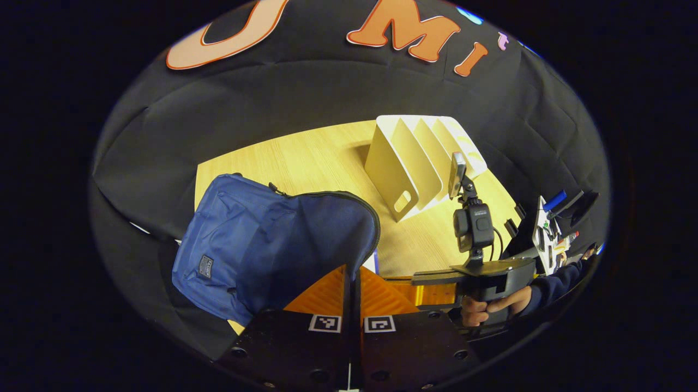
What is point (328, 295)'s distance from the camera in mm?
91

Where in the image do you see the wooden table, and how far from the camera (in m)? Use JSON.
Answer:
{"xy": [321, 158], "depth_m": 0.538}

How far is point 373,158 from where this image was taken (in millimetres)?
462

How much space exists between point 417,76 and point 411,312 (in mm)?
734

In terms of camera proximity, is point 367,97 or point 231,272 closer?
point 231,272

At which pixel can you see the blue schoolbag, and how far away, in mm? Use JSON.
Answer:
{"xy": [262, 245], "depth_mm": 282}

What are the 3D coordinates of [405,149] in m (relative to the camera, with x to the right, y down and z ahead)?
(0.158, -0.152, 0.435)

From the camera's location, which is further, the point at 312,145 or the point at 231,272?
the point at 312,145

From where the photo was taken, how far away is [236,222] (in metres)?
0.289

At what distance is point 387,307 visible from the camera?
77 mm

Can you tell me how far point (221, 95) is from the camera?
27.8cm

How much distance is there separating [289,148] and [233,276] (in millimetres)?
468

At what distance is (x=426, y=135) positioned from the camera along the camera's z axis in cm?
45.7

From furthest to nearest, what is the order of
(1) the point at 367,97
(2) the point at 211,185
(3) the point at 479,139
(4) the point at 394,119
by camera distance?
(3) the point at 479,139, (1) the point at 367,97, (4) the point at 394,119, (2) the point at 211,185

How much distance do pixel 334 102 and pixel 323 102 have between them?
3.7 cm

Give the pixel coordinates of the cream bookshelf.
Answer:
[407, 163]

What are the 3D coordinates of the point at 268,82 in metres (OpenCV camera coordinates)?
(-0.203, -0.342, 0.319)

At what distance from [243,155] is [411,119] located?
0.553 m

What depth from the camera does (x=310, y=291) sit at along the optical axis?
0.095 meters

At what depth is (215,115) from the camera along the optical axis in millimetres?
323
